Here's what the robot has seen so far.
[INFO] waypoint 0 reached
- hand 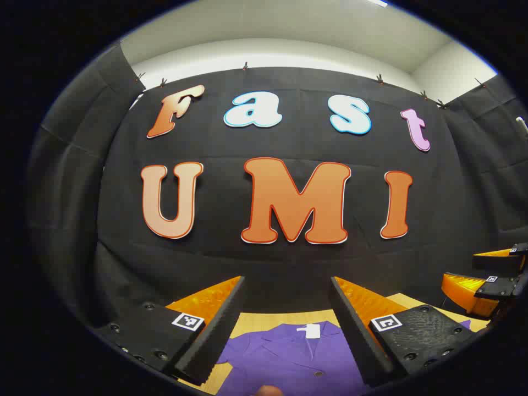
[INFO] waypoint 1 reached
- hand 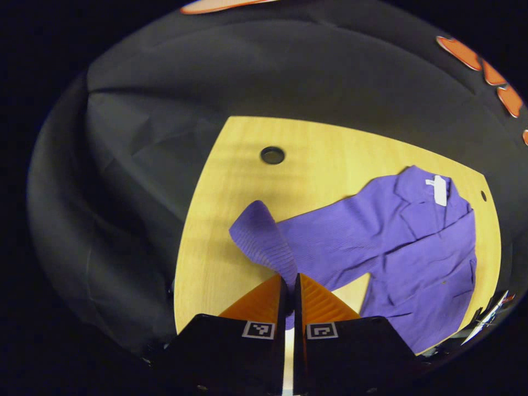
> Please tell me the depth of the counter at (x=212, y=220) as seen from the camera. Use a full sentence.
The counter at (x=212, y=220) sits 12.2 inches from the camera.
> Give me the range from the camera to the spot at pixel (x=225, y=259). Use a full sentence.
The distance between the lens and the spot at pixel (x=225, y=259) is 10.8 inches.
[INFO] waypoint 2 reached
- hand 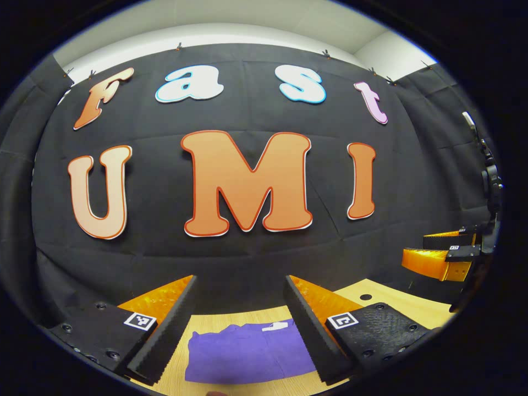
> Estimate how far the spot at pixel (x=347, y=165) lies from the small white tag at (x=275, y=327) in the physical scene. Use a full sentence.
Between the small white tag at (x=275, y=327) and the spot at pixel (x=347, y=165), the distance is 26.1 inches.
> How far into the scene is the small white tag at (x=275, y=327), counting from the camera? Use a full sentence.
In camera coordinates, the small white tag at (x=275, y=327) has a depth of 17.7 inches.
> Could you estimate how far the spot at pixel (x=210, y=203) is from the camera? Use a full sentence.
The distance from the camera to the spot at pixel (x=210, y=203) is 17.6 inches.
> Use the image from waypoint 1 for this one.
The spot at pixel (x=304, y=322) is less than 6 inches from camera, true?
Yes.
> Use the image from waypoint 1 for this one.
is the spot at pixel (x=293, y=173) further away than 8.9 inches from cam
Yes.
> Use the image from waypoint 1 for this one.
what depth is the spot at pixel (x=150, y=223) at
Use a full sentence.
The spot at pixel (x=150, y=223) is at a depth of 22.3 inches.
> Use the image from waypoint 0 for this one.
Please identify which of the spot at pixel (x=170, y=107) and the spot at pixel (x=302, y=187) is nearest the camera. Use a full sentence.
Looking at the spot at pixel (x=170, y=107) and the spot at pixel (x=302, y=187), the camera sits closer to the spot at pixel (x=302, y=187).
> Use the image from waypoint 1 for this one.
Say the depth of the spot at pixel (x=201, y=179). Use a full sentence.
The spot at pixel (x=201, y=179) lies at roughly 13.9 inches from the camera.
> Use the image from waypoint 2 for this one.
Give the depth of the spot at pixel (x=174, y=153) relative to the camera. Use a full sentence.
The distance between the camera and the spot at pixel (x=174, y=153) comes out to 16.7 inches.
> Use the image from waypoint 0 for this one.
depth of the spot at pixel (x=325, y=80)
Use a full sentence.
The spot at pixel (x=325, y=80) has a depth from the camera of 24.4 inches.
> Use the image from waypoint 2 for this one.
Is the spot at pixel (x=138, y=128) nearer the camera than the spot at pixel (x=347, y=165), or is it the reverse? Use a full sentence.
Of the spot at pixel (x=138, y=128) and the spot at pixel (x=347, y=165), the lower depth value goes to the spot at pixel (x=138, y=128).
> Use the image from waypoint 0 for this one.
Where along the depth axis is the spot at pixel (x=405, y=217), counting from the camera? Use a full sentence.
By my estimate, the spot at pixel (x=405, y=217) is 21.4 inches from the camera.
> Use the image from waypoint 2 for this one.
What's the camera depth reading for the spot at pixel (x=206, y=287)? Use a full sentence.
Measured from the camera, the spot at pixel (x=206, y=287) is 18.3 inches away.
